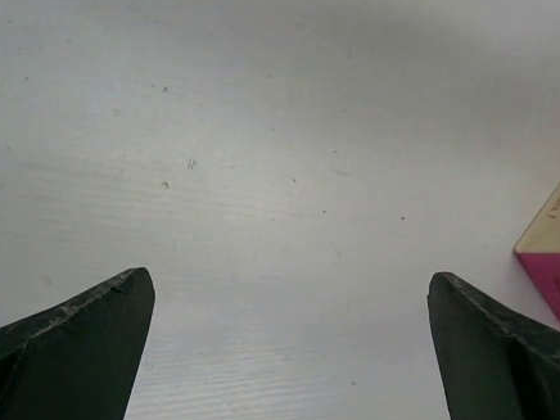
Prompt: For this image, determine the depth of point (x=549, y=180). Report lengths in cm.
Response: roughly 42.7 cm

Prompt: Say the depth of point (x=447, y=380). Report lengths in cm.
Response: roughly 12.6 cm

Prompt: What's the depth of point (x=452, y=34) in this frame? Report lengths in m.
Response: roughly 0.395 m

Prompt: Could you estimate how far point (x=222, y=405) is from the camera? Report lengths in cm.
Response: roughly 29.1 cm

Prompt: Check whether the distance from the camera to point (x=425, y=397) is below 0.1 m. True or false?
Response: false

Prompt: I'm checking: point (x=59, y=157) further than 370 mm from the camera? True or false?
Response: false

